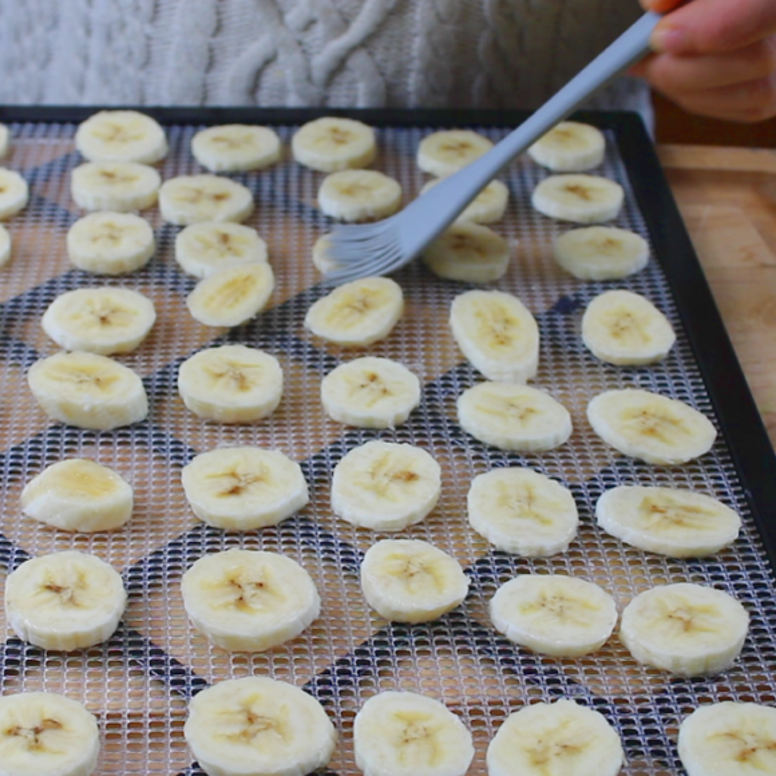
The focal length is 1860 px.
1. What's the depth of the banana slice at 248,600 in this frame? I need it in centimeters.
44.7
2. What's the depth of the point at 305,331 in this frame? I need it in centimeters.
54.8
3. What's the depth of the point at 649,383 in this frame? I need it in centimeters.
52.2
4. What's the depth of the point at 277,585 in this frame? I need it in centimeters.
45.1
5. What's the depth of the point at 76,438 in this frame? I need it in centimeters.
50.5
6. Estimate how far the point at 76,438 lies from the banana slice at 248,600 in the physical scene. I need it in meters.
0.084
